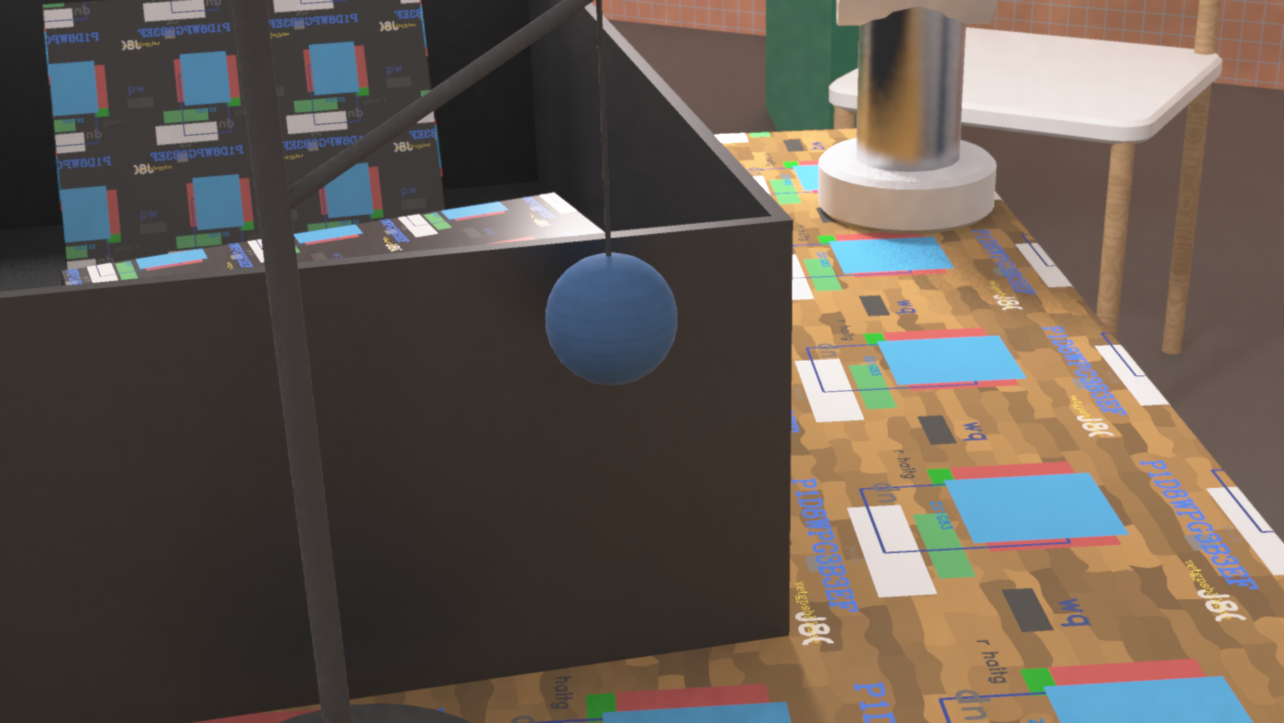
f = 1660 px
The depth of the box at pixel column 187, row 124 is 92.7 centimetres.
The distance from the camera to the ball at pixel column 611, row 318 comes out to 51.8 centimetres.
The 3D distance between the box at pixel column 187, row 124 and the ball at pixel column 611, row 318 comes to 49.1 centimetres.
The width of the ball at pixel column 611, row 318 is 4.1 centimetres.
